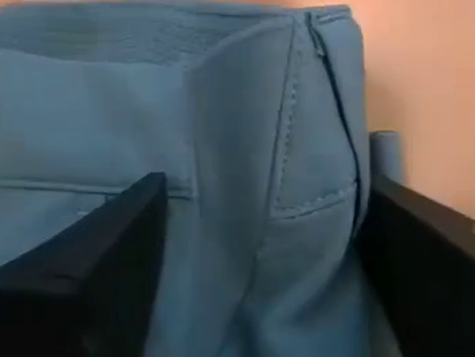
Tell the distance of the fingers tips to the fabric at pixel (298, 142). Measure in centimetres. about 1.6 centimetres
